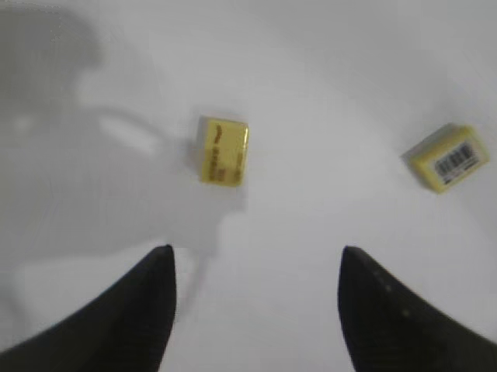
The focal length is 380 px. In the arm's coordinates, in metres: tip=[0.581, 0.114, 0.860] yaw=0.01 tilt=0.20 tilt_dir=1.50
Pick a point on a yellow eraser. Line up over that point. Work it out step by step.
Yellow eraser: pixel (227, 137)
Going straight down, the gripper lands at: (251, 207)
Error right in the image ≈ -0.012 m
Error up in the image ≈ 0.036 m
Image right, in the arm's axes = (cos(yaw), sin(yaw)) = (cos(0.01), sin(0.01)) = (1.000, 0.010)
Image up, in the arm's axes = (-sin(yaw), cos(yaw)) = (-0.010, 1.000)
Move = error right · image right + error up · image up = -0.012 · (1.000, 0.010) + 0.036 · (-0.010, 1.000) = (-0.012, 0.036) m
Goal = tip + move = (0.581, 0.114) + (-0.012, 0.036) = (0.569, 0.150) m
Distance to move = √((-0.012)² + 0.036²) = 0.038 m
Lined up to begin with (within 0.02 m)? 0.038 ≥ 0.02, so no
